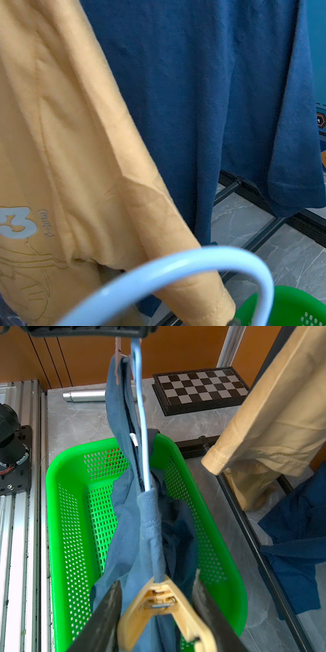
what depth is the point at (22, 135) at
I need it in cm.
20.5 centimeters.
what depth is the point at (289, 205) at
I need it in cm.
27.6 centimeters.
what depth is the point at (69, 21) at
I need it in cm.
13.6 centimeters.
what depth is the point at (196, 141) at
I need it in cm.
31.6 centimeters.
